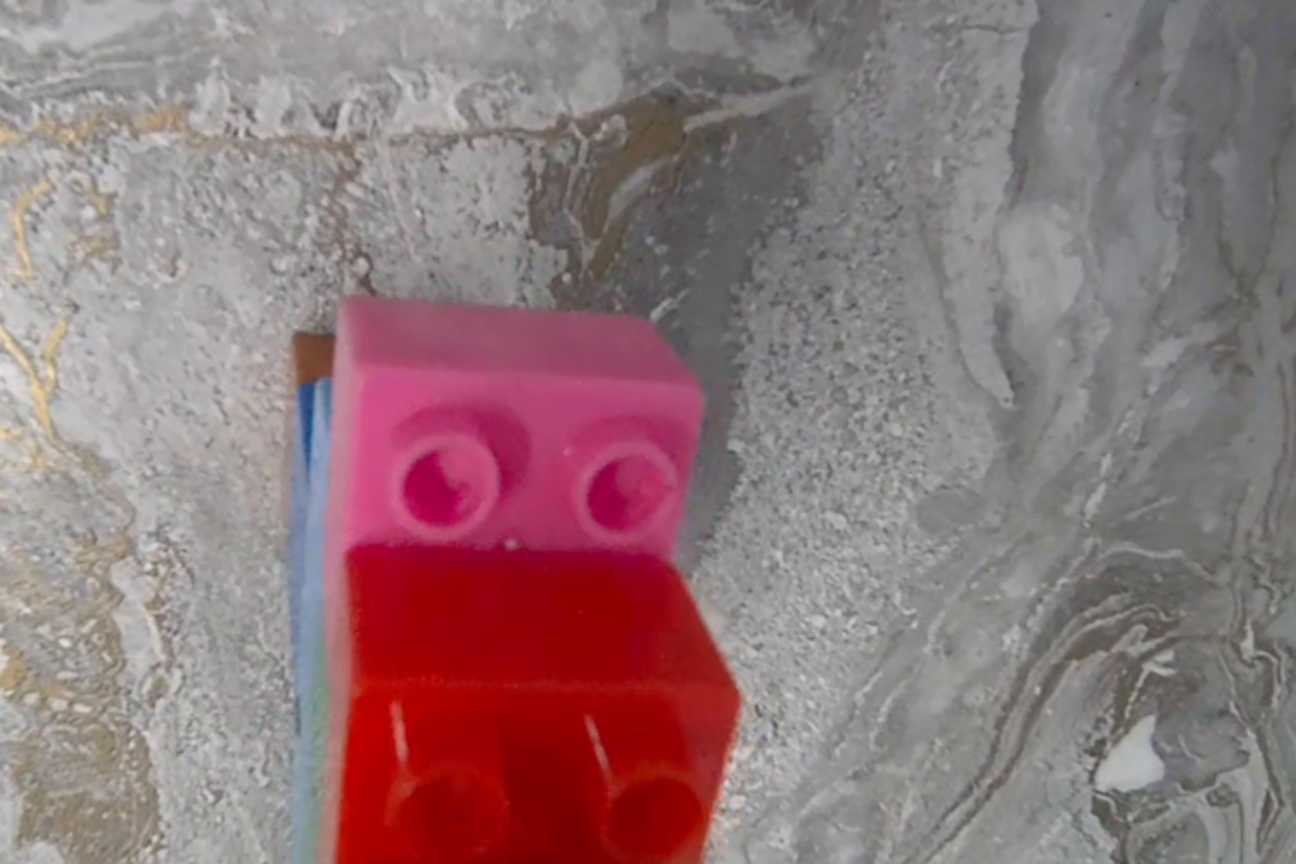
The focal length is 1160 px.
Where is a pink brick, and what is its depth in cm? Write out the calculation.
Position in the image: (515, 425)
Edges: (331, 425), (697, 440)
Size in pixels = sqrt((697 - 331)^2 + (440 - 425)^2) = 366 px
Actual size: about 3.4 cm
Distance = focal length * actual size / size in pixels = 1160 * 3.4 / 366 = 10.8 cm
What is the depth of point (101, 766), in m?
0.22
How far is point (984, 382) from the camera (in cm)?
22.8
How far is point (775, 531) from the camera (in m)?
0.23
